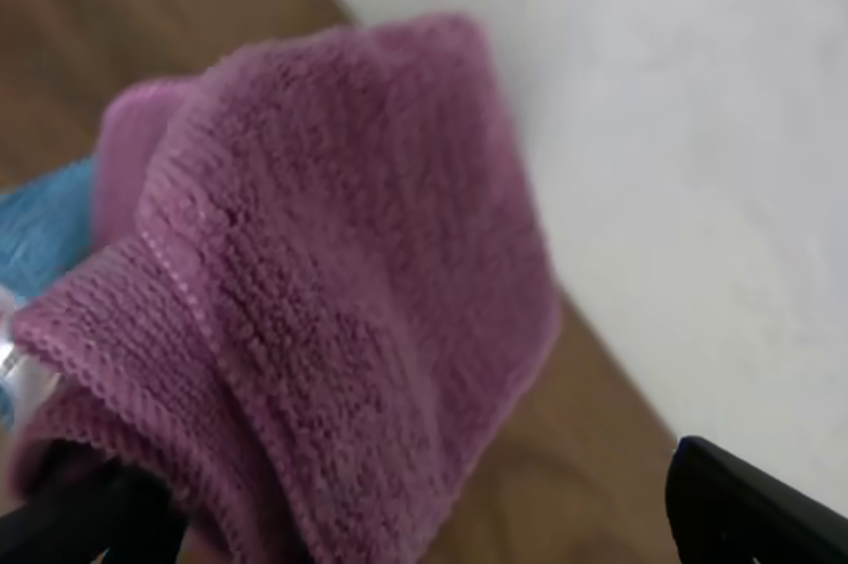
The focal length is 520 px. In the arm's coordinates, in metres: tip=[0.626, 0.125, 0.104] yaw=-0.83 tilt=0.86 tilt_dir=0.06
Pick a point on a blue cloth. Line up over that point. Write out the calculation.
Blue cloth: pixel (16, 239)
Where the gripper would land: (237, 414)
Gap right in the picture ≈ -0.067 m
Gap up in the picture ≈ 0.048 m
Picture right, in the arm's axes = (cos(yaw), sin(yaw)) = (cos(-0.83), sin(-0.83)) = (0.675, -0.738)
Picture up, in the arm's axes = (-sin(yaw), cos(yaw)) = (0.738, 0.675)
Move = gap right × picture right + gap up × picture up = -0.067 × (0.675, -0.738) + 0.048 × (0.738, 0.675) = (-0.010, 0.082) m
New position = tip + move = (0.626, 0.125) + (-0.010, 0.082) = (0.616, 0.207) m
Distance to move = √((-0.010)² + 0.082²) = 0.083 m
Lined up before moving (within 0.02 m)? 0.083 ≥ 0.02, so no
